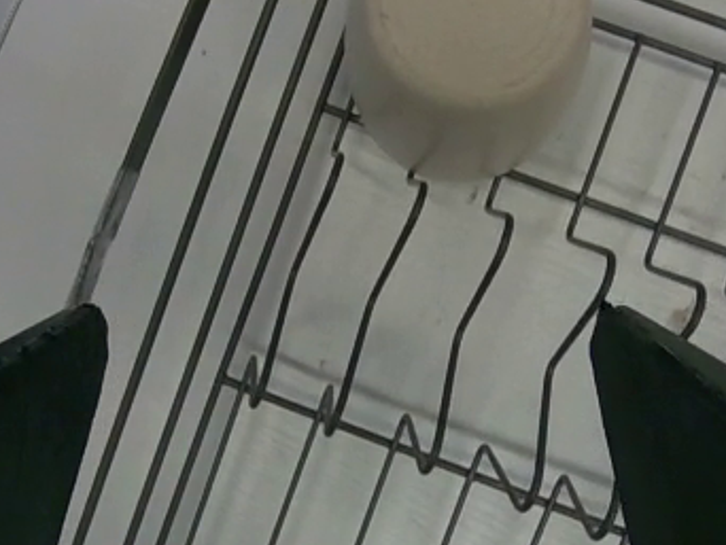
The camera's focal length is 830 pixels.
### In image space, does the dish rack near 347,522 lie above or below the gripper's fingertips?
below

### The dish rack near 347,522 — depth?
about 33.2 cm

